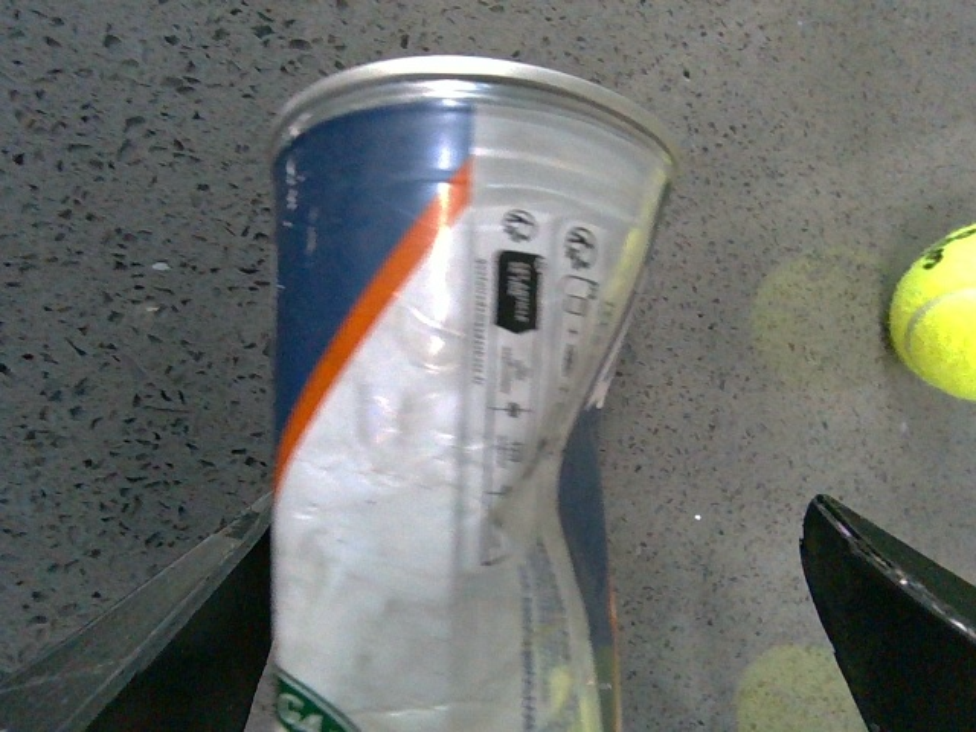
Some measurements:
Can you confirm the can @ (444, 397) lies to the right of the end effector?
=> no
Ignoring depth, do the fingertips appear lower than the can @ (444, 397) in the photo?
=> yes
